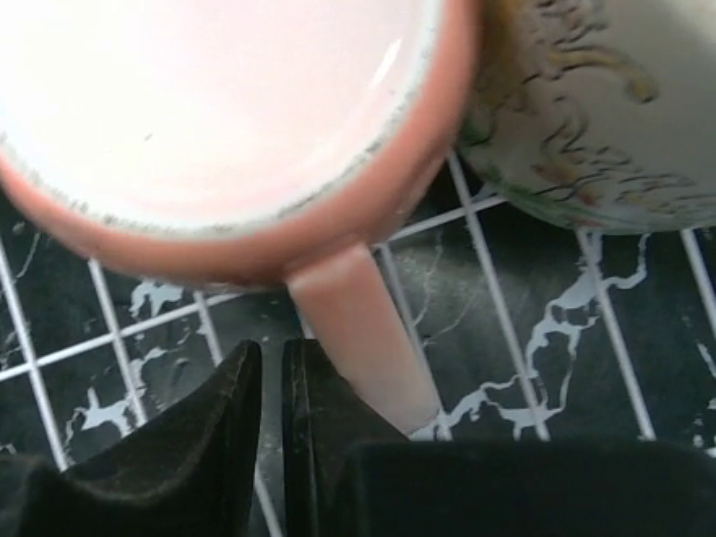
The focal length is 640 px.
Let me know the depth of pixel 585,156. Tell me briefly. 112 mm.
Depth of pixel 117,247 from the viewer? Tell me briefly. Looks like 90 mm.
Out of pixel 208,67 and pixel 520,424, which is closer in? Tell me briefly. The closer one is pixel 208,67.
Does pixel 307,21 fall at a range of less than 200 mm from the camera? Yes
